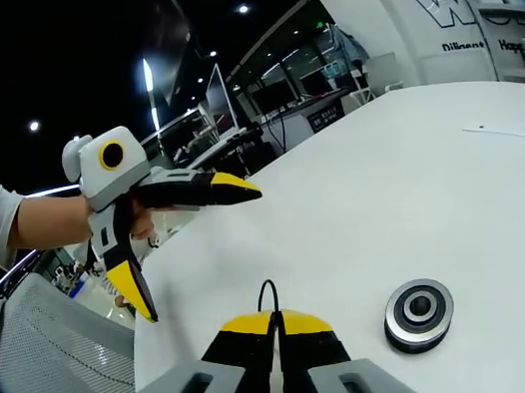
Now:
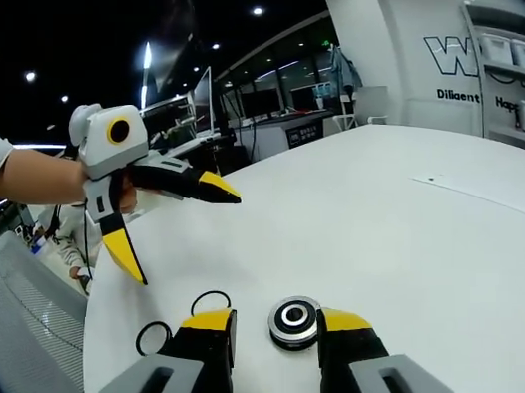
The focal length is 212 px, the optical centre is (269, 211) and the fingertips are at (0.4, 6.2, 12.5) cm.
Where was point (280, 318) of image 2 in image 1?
[402, 312]
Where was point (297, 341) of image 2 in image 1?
[423, 342]
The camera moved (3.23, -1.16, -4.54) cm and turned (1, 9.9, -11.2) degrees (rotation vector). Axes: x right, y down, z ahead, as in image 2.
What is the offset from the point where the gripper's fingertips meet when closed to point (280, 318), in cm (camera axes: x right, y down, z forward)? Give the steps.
Match in image 1: (402, 312)
Lens distortion: too large to triangulate
Estimated depth ≈ 14.2 cm
Right of the camera ≈ 0.9 cm
Down from the camera ≈ 7.9 cm
From the fingertips = (right, down, depth) - fingertips = (0.9, 7.9, 14.2) - (0.4, 6.2, 12.5) = (0.5, 1.7, 1.7) cm
Between the fingers? no
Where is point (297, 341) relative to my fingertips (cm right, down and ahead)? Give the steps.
Match in image 1: (423, 342)
Lens distortion: too large to triangulate
Estimated depth ≈ 12.6 cm
Right of the camera ≈ 1.9 cm
Down from the camera ≈ 9.0 cm
From the fingertips = (right, down, depth) - fingertips = (1.9, 9.0, 12.6) - (0.4, 6.2, 12.5) = (1.5, 2.8, 0.1) cm
Between the fingers? no
